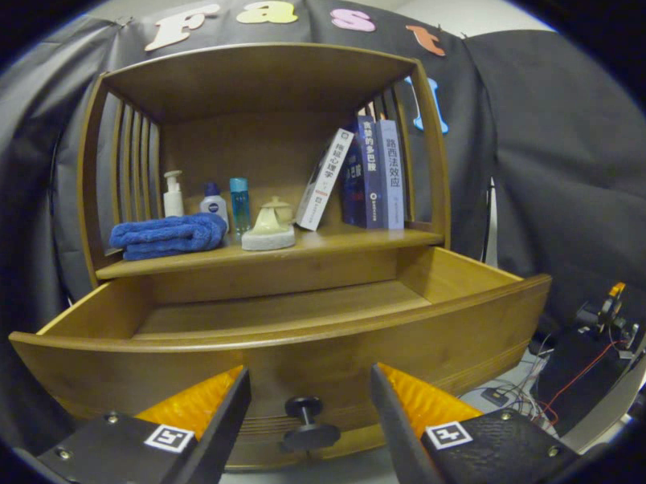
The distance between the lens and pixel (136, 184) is 16.6 inches.
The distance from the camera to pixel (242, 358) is 5.2 inches.
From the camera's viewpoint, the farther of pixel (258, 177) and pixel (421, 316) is pixel (258, 177).
